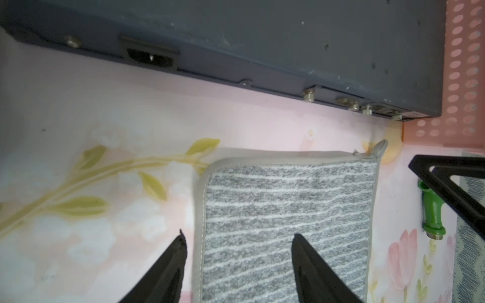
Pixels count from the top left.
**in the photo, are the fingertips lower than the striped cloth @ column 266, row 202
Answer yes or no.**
Yes.

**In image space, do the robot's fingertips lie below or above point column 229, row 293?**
Above.

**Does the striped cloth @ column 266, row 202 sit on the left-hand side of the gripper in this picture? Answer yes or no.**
no

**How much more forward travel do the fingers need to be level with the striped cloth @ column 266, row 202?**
Roughly 67 millimetres.

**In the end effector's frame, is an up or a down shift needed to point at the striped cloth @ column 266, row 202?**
Down.

